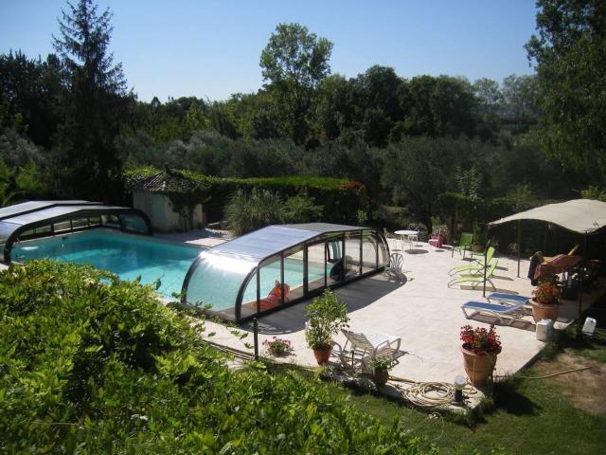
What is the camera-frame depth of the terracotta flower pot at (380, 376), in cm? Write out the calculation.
Edge pixels: (380, 368), (380, 388)
Real size across the line of sight ≈ 31.1 cm
Size in pixels = 388 - 368 = 20 px
Focal length ≈ 510 px
Distance from the camera = focal length × real size / size in pixels = 510 × 31.1 / 20 = 793.0 cm
